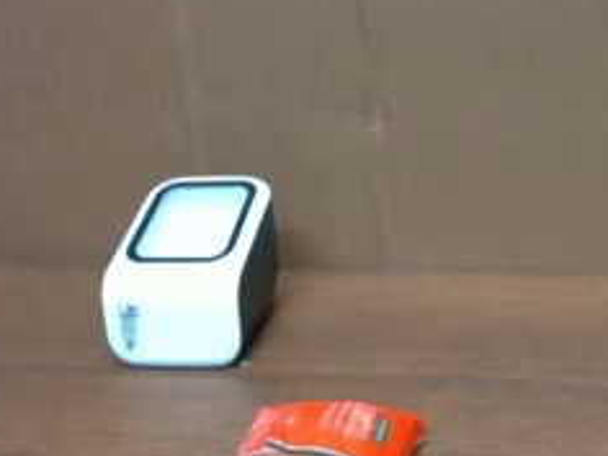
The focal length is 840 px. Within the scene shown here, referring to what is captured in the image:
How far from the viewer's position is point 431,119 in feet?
1.984

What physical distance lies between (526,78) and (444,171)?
9.1cm

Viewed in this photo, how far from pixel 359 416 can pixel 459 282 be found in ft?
0.784

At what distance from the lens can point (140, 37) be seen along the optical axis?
665mm

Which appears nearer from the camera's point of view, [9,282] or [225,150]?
[225,150]

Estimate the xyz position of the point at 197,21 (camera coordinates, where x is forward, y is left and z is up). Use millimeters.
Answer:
(644, 73, 148)

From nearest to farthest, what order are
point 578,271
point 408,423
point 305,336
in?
point 408,423, point 305,336, point 578,271

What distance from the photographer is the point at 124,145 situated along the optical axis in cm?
70.3

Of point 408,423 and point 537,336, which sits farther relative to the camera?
point 537,336

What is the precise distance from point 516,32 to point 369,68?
108 millimetres

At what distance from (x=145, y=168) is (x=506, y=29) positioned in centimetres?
30.8

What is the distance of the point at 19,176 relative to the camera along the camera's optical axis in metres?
0.750

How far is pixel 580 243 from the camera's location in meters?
0.595

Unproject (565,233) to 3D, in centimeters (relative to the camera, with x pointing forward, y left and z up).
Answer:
(59.6, -19.2, -0.3)

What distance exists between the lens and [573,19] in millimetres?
547

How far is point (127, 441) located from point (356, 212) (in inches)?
10.18

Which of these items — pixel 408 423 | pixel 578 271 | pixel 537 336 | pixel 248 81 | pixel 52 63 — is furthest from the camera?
pixel 52 63

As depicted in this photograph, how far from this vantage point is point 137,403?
513 mm

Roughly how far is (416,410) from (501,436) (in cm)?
5.4

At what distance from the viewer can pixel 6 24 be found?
27.65 inches

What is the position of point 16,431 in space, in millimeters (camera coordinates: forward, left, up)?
(501, 160, -117)

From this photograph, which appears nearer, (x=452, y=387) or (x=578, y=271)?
(x=452, y=387)

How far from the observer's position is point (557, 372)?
475 mm
